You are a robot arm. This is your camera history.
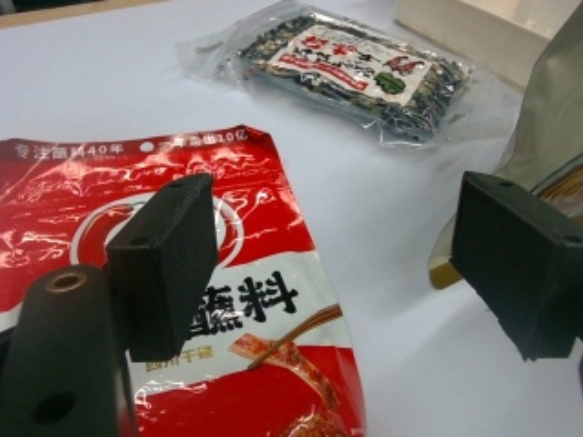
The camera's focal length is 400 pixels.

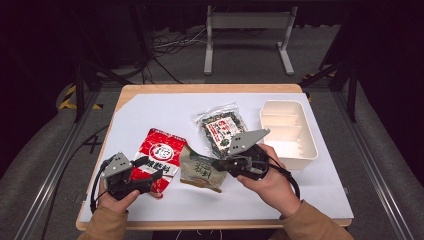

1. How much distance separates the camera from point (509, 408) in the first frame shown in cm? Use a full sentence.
The depth of point (509, 408) in the first frame shown is 17.0 cm.
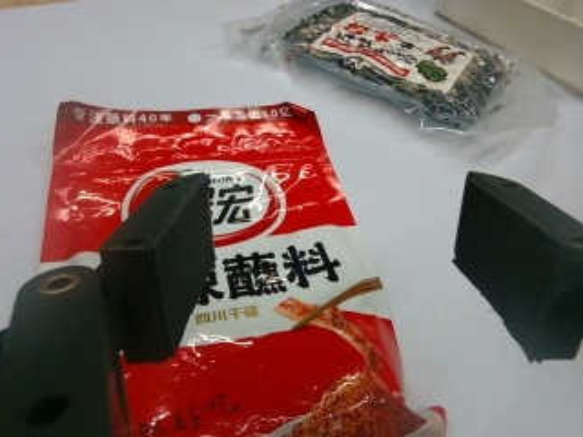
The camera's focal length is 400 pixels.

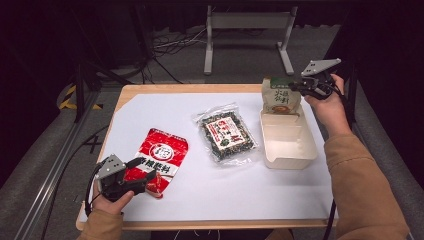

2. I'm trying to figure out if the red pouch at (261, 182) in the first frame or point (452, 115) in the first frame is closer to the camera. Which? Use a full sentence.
The nearer to the camera, of the red pouch at (261, 182) in the first frame and point (452, 115) in the first frame, is the red pouch at (261, 182) in the first frame.
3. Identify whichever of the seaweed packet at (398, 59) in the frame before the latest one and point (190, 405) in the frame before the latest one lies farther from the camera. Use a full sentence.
Of the pair the seaweed packet at (398, 59) in the frame before the latest one and point (190, 405) in the frame before the latest one, the one farther out is the seaweed packet at (398, 59) in the frame before the latest one.
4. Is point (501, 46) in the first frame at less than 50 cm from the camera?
Yes.
